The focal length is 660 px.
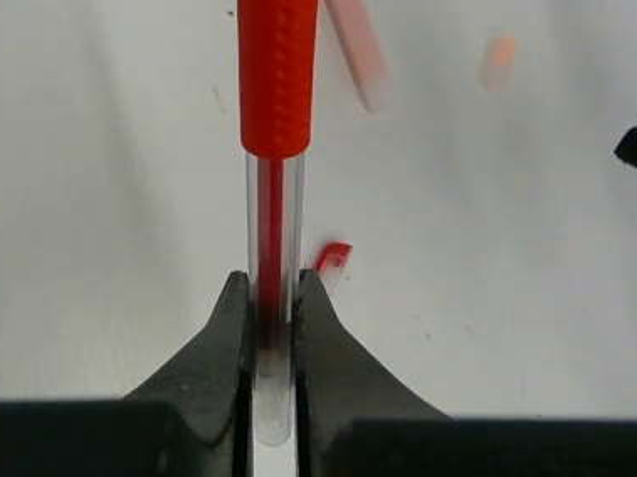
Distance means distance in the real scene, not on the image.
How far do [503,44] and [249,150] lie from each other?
1.228ft

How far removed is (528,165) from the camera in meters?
0.426

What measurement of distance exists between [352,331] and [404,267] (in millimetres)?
48

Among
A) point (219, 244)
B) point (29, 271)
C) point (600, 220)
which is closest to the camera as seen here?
point (29, 271)

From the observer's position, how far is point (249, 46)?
8.5 cm

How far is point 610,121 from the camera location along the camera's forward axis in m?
0.487

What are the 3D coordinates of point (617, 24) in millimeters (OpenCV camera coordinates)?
(232, -167, 514)

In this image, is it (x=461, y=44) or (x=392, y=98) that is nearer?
(x=392, y=98)

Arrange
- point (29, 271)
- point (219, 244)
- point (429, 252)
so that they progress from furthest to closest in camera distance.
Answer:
point (429, 252)
point (219, 244)
point (29, 271)

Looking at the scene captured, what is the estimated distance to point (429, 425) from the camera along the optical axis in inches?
1.39

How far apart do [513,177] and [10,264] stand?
0.297m

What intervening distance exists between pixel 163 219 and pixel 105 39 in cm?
8.2

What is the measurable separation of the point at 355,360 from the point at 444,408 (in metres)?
0.279

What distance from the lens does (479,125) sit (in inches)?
15.94

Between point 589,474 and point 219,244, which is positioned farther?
point 219,244

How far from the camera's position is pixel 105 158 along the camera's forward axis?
26.9cm

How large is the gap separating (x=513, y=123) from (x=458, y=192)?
0.074m

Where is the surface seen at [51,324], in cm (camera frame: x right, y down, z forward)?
(-10.3, 3.3, 25.0)

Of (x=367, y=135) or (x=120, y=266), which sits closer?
(x=120, y=266)

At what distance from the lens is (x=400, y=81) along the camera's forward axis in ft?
1.222

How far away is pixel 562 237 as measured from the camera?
0.434m

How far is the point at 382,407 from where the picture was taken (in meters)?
0.077

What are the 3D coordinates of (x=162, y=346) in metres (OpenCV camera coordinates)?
(-0.065, 0.045, 0.274)
